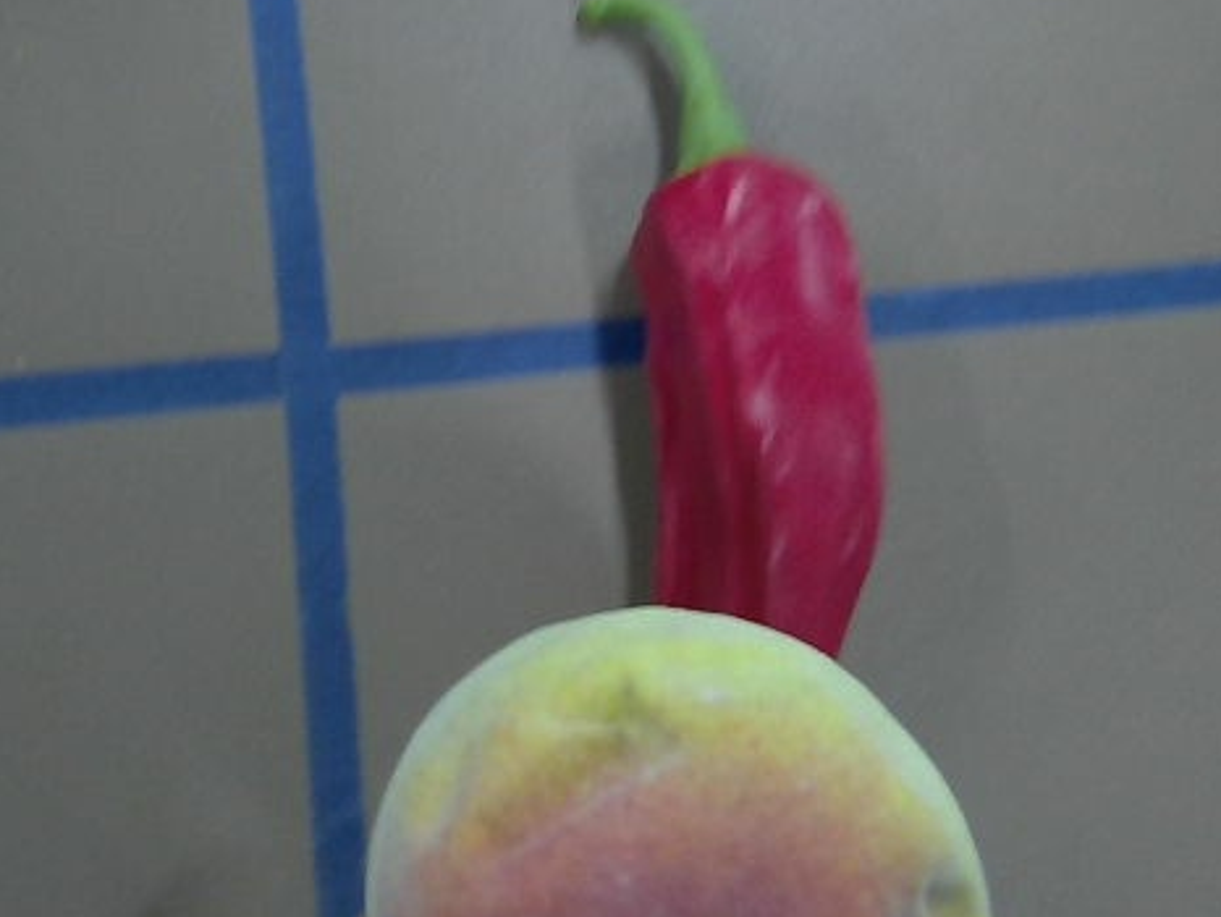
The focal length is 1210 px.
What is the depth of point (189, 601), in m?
0.224
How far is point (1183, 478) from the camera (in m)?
0.250
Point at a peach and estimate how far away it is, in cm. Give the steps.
Location: (656, 808)
Edge pixels: (381, 806), (957, 806)
Span in the image = 957 − 381 = 576 px
Real span ≈ 7.1 cm
Depth = focal length × real span / span in the image = 1210 × 7.1 / 576 = 14.9 cm
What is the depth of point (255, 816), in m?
0.220
